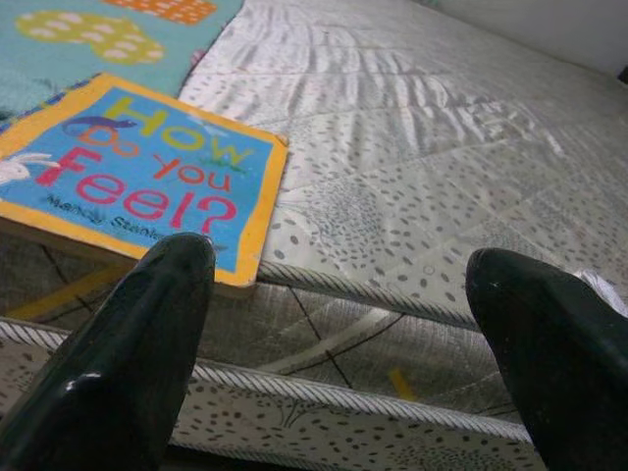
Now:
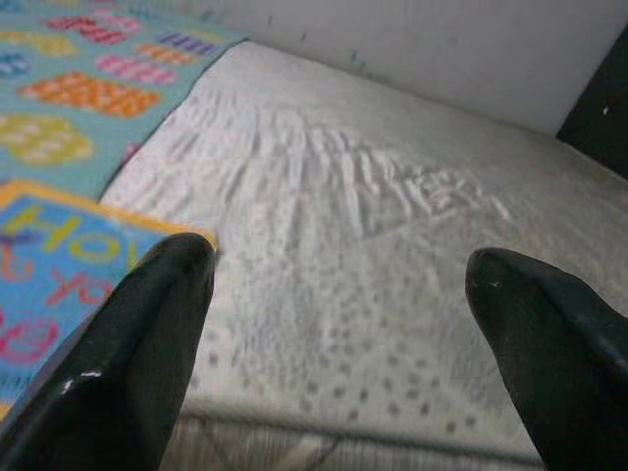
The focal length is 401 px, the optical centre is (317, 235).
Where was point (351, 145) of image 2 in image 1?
[404, 69]
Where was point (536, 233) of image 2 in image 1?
[586, 168]
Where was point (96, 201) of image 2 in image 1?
[175, 99]
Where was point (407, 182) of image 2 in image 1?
[460, 109]
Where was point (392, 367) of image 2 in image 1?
[448, 264]
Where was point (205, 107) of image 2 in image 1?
[259, 20]
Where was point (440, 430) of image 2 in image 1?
hidden
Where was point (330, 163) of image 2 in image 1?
[384, 84]
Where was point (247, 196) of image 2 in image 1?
[309, 108]
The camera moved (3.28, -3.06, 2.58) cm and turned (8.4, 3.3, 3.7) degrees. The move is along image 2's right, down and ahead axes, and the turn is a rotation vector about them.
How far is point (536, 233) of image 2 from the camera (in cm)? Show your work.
Match in image 1: (586, 168)
Lens distortion: small
With the camera's turn undone = (586, 168) rotated by (-8.4, -3.3, -3.7) degrees = (547, 213)
Disparity in y = 213 - 233 = -20 px
Pixels from centre = 213 - 235 = -22 px
Depth = (focal length × move down - pixels from centre × move ahead) / disparity = (401 × (-3.06) - (-22) × 2.58) / (-20) = (-1227.06 - (-56.76)) / (-20) = -1170.3 / (-20) = 58.5 cm
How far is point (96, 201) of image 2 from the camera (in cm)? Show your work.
Match in image 1: (175, 99)
Lens distortion: small
With the camera's turn undone = (175, 99) rotated by (-8.4, -3.3, -3.7) degrees = (148, 169)
Disparity in x = 148 - 96 = 52 px
Pixels from centre = 148 - 317 = -169 px
Depth = (focal length × move right - pixels from centre × move ahead) / disparity = (401 × 3.28 - (-169) × 2.58) / 52 = (1315.28 - (-436.02)) / 52 = 1751.3 / 52 = 33.7 cm
